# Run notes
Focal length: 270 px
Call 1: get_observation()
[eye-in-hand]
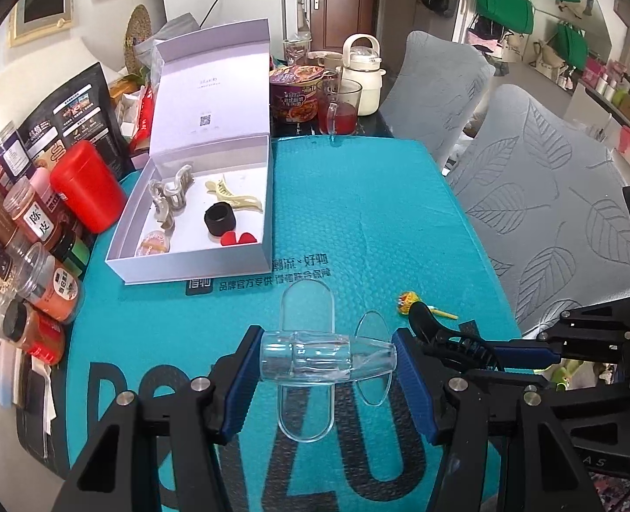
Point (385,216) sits 37.5 centimeters from the camera.
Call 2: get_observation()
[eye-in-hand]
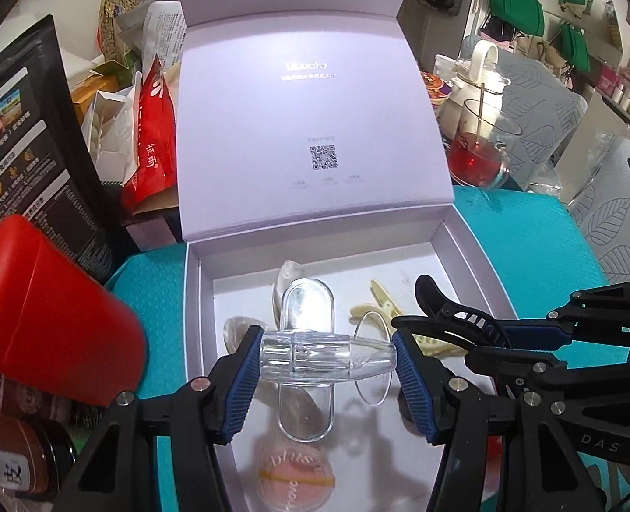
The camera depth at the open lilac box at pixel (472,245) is 19.6 centimeters.
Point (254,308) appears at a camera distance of 21.4 centimeters.
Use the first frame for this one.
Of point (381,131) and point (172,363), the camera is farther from point (381,131).
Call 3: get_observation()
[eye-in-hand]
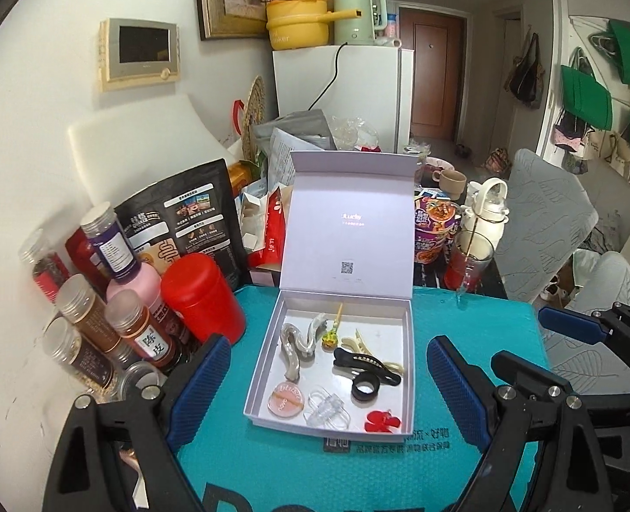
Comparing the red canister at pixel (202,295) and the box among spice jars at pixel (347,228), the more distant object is the box among spice jars.
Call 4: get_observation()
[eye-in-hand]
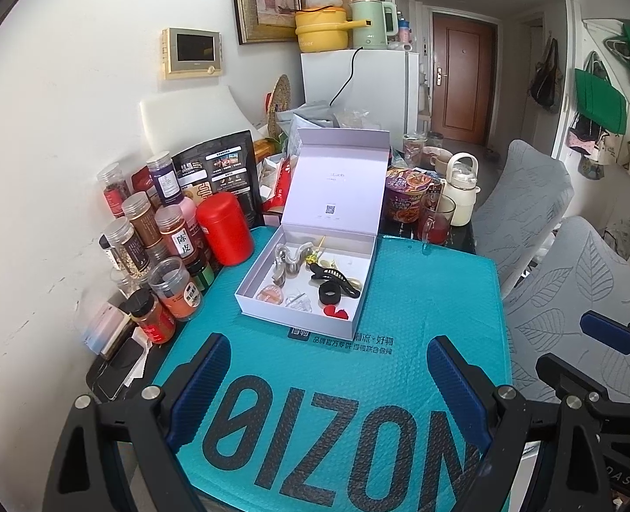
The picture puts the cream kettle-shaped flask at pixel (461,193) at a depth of 59.5 centimeters.
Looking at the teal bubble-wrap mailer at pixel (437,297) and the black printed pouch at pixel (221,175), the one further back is the black printed pouch.
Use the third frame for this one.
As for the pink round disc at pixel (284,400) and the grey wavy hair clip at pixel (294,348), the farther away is the grey wavy hair clip.
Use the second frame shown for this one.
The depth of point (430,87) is 29.1 centimeters.
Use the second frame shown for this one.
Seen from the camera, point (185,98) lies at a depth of 17.7 centimeters.
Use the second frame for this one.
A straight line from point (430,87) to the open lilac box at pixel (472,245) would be 24.4 centimeters long.
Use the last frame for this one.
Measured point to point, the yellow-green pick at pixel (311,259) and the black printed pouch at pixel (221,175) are 30.0 centimeters apart.
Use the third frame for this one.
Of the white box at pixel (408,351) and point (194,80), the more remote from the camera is point (194,80).
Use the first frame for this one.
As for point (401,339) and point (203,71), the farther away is point (203,71).
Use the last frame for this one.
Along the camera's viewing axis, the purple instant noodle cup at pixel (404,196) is 63.9 centimeters out.
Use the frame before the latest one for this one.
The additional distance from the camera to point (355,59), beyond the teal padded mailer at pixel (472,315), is 32.1 centimeters.
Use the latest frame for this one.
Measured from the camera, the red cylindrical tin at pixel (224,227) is 56.1 centimeters away.
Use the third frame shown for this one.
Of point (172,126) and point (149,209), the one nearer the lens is point (149,209).
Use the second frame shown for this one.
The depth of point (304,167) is 19.2 centimeters.
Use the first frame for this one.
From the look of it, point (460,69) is 53.4 centimeters from the camera.
